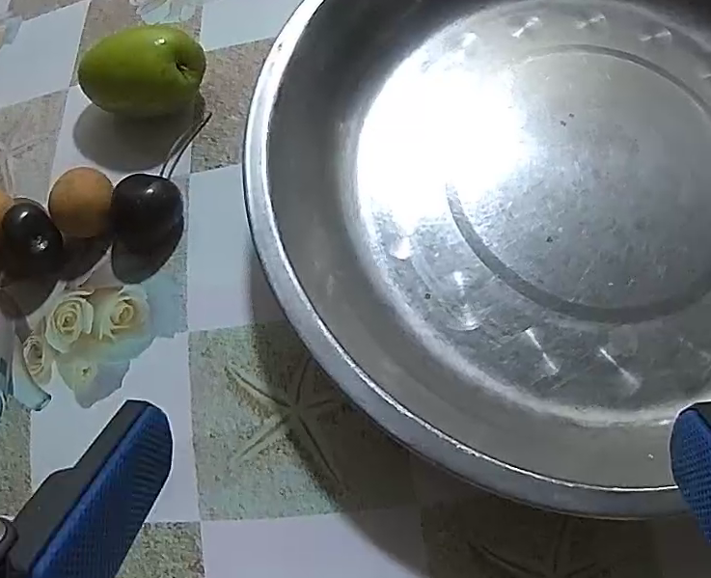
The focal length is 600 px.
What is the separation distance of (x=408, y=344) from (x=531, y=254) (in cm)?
5.1

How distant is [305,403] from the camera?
0.18m

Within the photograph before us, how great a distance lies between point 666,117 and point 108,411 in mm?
230

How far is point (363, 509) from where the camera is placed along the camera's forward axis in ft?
0.55

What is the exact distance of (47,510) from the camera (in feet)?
0.25

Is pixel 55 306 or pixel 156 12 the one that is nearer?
pixel 55 306

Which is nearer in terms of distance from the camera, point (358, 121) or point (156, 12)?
point (358, 121)

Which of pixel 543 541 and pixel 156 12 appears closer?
pixel 543 541

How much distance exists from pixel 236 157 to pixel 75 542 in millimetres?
165

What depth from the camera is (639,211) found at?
0.612ft

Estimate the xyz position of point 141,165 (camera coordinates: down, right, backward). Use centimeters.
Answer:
(-4.7, -8.6, -22.1)

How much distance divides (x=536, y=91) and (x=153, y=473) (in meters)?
0.18

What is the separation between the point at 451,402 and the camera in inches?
6.52

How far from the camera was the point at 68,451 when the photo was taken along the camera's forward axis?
185 mm

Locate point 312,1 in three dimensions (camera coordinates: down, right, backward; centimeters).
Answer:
(-10.3, -1.8, -19.6)

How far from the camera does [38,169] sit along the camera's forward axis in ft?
0.75

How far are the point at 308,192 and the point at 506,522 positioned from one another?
0.387ft

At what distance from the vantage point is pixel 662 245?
0.595ft

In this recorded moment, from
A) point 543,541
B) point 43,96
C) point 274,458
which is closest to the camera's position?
point 543,541

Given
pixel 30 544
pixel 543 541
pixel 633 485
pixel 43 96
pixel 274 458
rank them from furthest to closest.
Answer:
pixel 43 96
pixel 274 458
pixel 543 541
pixel 633 485
pixel 30 544

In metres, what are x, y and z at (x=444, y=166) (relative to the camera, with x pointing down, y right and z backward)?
(-0.043, 0.031, -0.202)

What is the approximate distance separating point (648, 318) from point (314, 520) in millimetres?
122

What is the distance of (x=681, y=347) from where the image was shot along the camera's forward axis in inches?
6.65
